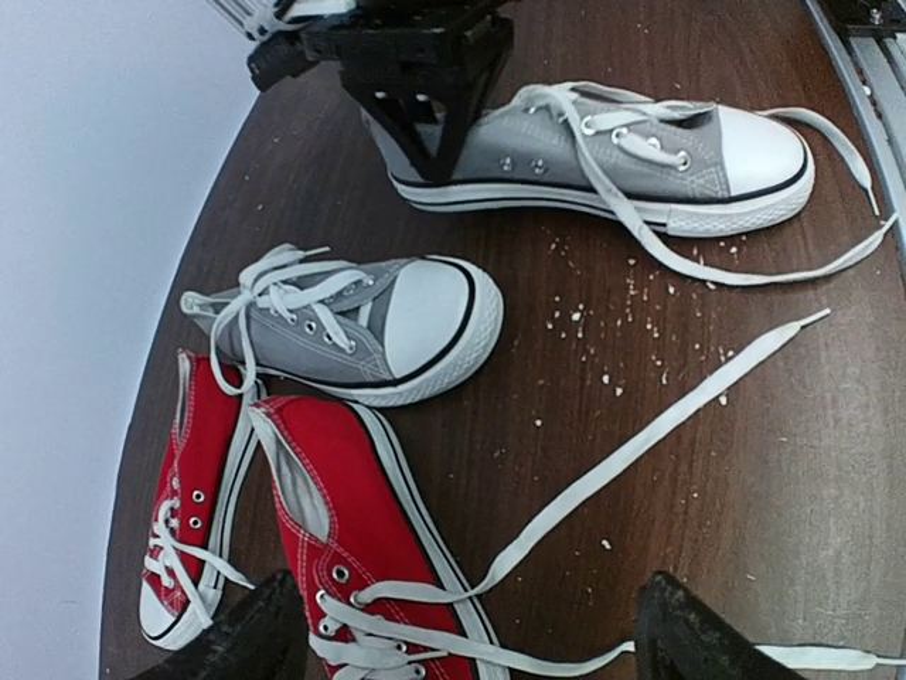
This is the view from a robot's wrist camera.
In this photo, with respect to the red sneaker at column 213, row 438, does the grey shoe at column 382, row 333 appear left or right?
Right

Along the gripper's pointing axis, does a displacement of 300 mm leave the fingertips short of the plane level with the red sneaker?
No

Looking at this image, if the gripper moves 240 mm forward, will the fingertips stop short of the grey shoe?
No

